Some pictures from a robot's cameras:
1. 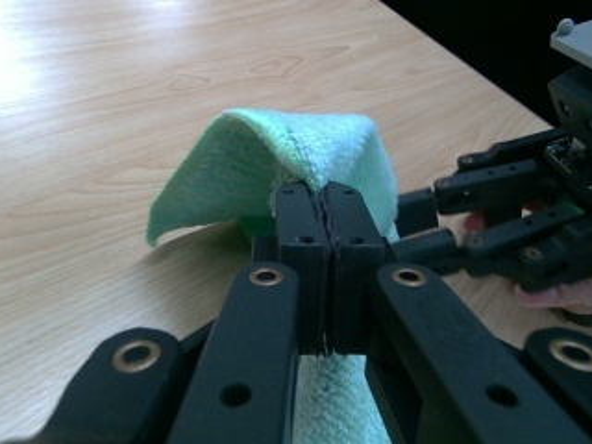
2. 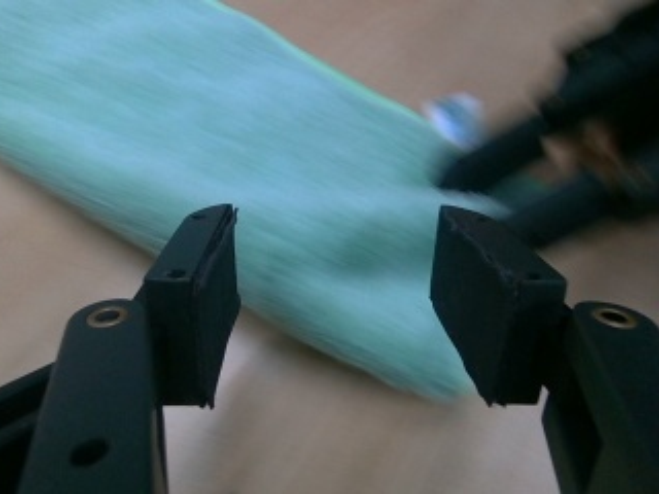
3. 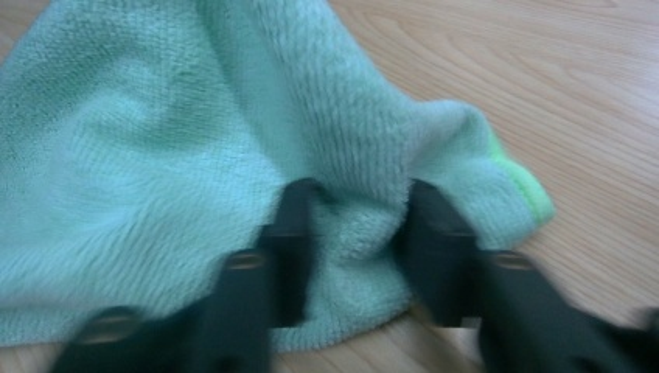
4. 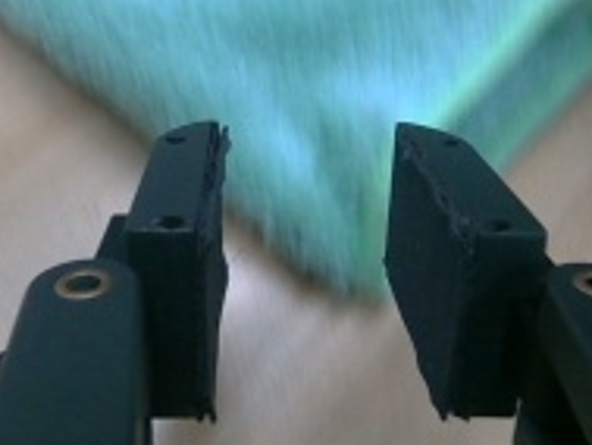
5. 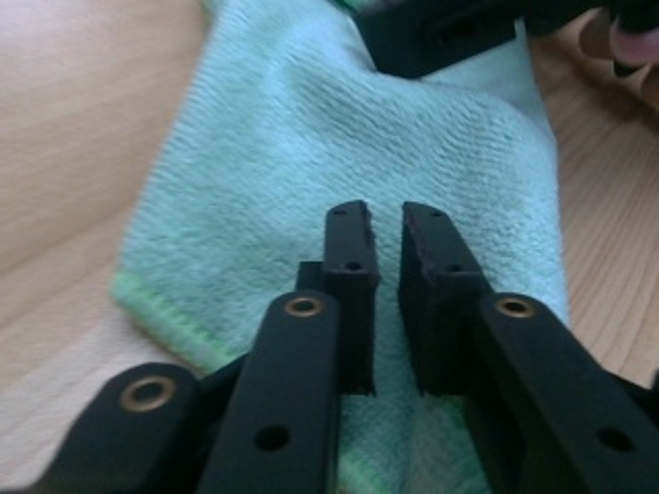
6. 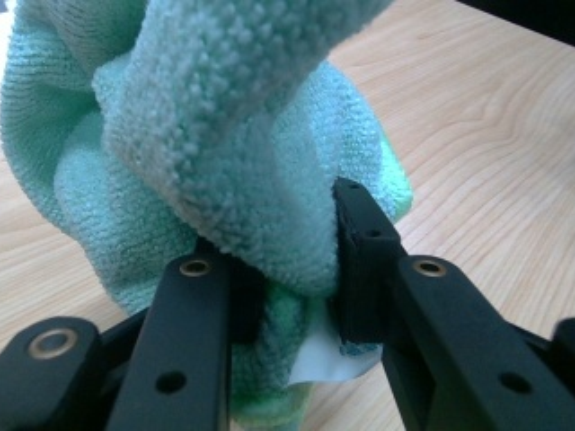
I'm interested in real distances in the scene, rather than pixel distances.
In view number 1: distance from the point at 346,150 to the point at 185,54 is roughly 20.2 centimetres
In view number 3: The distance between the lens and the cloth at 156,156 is 12.6 centimetres.
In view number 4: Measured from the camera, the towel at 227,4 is 15.3 centimetres away.
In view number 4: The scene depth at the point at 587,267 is 7.6 centimetres.
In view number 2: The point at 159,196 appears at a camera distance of 15.0 centimetres.
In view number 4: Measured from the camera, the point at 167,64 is 14.6 centimetres away.
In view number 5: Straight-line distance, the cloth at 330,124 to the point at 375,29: 3.0 centimetres.
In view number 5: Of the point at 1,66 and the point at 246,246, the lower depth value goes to the point at 246,246.
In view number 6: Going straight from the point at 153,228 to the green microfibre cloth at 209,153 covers 3.4 centimetres.
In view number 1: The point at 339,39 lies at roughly 38.8 centimetres from the camera.
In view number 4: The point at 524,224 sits 7.9 centimetres from the camera.
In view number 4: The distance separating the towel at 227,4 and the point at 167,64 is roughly 2.1 centimetres.
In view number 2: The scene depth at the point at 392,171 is 18.2 centimetres.
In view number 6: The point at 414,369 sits 7.3 centimetres from the camera.
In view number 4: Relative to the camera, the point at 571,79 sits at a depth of 17.3 centimetres.
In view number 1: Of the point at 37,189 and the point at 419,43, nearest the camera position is the point at 37,189.
